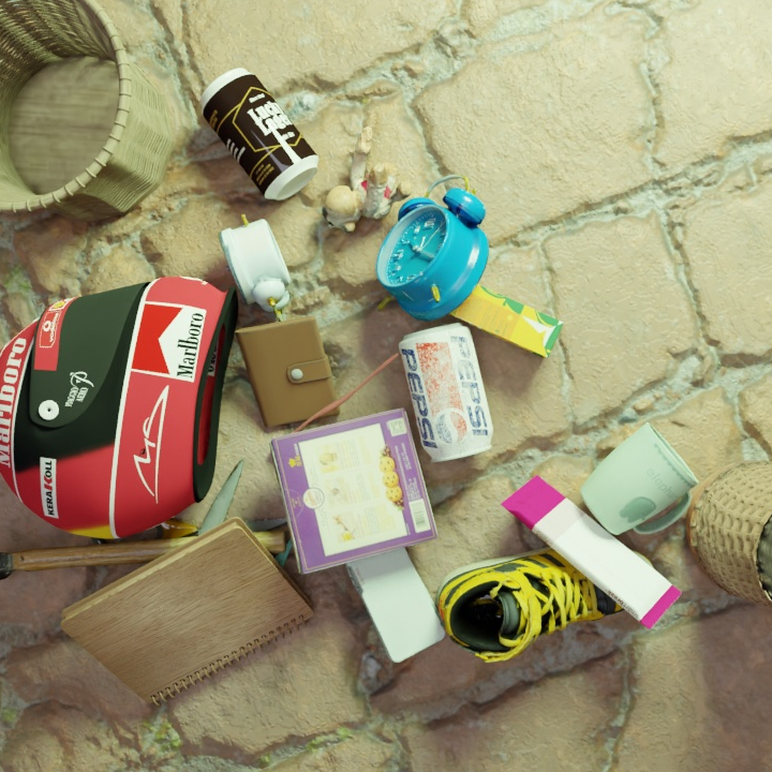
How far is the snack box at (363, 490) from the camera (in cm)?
103.0
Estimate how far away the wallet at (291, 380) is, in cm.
105.2
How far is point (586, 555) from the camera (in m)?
1.016
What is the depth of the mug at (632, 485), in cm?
104.3
